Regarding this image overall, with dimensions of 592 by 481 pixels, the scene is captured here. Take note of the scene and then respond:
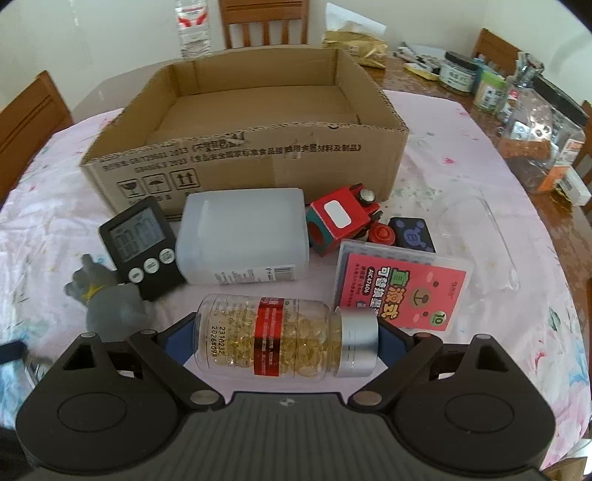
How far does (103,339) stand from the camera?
0.433ft

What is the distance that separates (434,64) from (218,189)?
59.1 cm

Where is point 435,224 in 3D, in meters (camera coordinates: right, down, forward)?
(0.129, -0.025, 0.214)

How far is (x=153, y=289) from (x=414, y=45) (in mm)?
1441

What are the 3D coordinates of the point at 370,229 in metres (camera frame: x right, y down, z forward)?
(0.056, -0.017, 0.179)

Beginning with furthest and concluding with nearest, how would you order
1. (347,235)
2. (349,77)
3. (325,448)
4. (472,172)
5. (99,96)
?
(99,96), (349,77), (472,172), (347,235), (325,448)

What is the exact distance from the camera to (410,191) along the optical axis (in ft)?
0.77

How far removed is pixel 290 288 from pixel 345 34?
51.0cm

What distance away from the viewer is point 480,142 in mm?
294

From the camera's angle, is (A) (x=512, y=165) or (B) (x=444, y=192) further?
(A) (x=512, y=165)

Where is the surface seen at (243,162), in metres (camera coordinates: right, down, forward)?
(-0.030, -0.062, 0.180)

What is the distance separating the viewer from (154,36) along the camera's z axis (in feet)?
2.82

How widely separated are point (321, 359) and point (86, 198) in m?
0.29

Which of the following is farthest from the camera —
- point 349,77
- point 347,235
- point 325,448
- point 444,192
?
point 349,77

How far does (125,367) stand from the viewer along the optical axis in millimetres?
78

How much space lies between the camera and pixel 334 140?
0.17 metres

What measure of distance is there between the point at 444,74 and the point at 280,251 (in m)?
0.51

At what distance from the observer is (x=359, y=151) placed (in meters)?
0.18

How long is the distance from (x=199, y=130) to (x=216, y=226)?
17.3cm

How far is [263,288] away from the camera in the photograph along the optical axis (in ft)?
0.61

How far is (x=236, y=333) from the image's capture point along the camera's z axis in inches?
4.52

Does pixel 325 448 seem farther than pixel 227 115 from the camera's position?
No

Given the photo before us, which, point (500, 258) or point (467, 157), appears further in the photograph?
point (467, 157)
